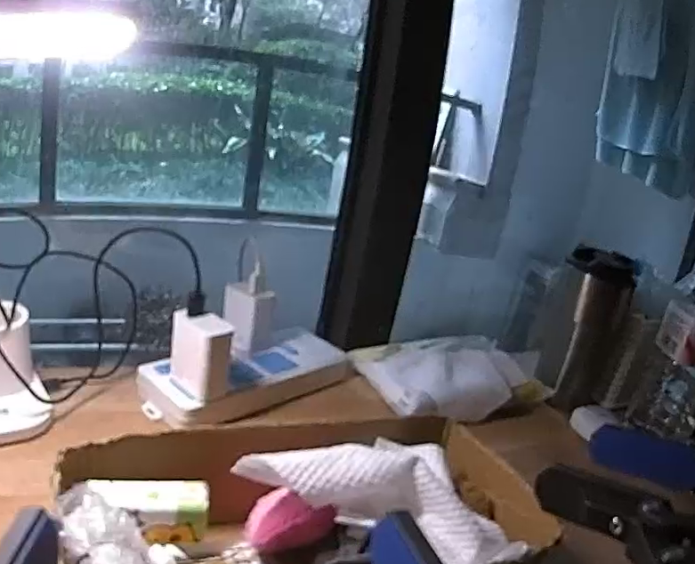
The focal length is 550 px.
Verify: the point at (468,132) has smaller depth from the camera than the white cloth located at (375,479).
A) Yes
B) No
B
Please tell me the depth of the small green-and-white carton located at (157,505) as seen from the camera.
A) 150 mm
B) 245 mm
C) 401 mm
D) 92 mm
B
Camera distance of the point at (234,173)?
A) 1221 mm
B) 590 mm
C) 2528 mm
B
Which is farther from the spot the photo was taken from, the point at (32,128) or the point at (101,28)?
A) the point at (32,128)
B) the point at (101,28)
A
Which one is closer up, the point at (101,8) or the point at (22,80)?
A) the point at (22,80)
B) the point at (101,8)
B
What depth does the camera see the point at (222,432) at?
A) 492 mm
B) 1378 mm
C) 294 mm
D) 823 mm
C
